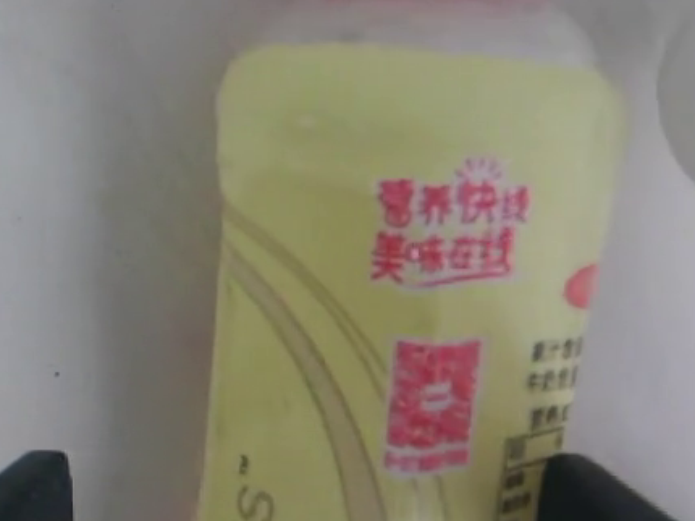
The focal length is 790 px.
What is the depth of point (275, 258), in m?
0.118
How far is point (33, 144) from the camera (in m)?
0.147
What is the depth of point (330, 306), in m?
0.113
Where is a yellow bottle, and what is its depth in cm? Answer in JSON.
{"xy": [422, 127], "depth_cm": 10.2}
